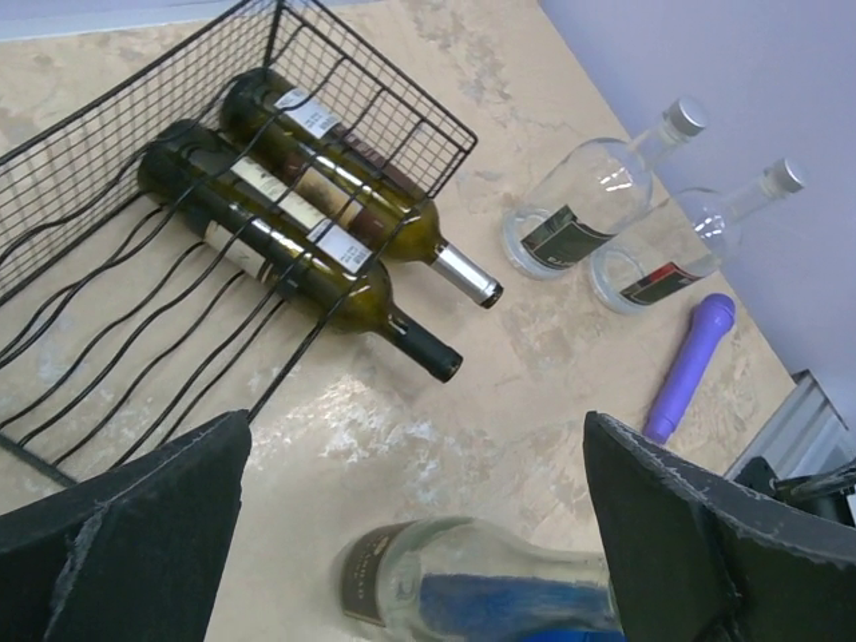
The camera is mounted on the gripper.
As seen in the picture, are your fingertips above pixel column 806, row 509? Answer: yes
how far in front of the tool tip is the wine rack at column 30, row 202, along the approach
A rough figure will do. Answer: about 28 centimetres
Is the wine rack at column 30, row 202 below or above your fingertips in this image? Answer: above
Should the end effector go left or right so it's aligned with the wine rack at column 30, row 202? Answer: left
